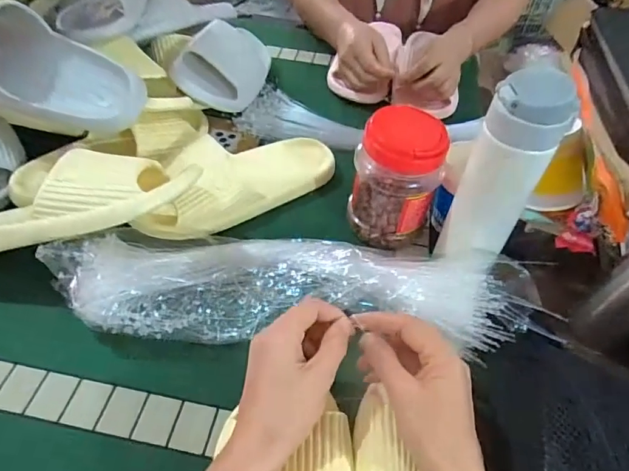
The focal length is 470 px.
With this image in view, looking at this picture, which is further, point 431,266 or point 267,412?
point 431,266

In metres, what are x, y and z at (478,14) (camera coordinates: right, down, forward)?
(0.275, -0.371, 0.784)

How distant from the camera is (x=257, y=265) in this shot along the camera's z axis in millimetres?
485

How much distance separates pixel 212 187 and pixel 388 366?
0.291m

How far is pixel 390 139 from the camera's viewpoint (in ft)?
1.494

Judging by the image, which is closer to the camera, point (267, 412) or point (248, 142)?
point (267, 412)

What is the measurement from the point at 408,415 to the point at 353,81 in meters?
0.537

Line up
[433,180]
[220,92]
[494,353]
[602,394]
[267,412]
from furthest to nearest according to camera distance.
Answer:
[220,92] → [433,180] → [494,353] → [602,394] → [267,412]

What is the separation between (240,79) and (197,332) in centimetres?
38.0

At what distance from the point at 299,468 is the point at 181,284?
209 mm

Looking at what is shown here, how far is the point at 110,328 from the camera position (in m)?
0.441

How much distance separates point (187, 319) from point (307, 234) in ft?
0.588

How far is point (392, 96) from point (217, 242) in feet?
1.331

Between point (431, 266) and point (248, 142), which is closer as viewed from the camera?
point (431, 266)

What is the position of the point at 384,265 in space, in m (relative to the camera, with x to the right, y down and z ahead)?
(0.069, 0.030, 0.464)

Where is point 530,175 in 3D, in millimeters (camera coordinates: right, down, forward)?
(186, -52, 403)

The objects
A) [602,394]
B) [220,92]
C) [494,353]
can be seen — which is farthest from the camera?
[220,92]

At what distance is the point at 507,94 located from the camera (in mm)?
367

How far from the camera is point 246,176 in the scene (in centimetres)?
56.1

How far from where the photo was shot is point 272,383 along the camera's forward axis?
0.320 metres

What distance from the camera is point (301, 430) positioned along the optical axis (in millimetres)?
316

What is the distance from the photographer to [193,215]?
1.711 feet

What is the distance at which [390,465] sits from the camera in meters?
0.332
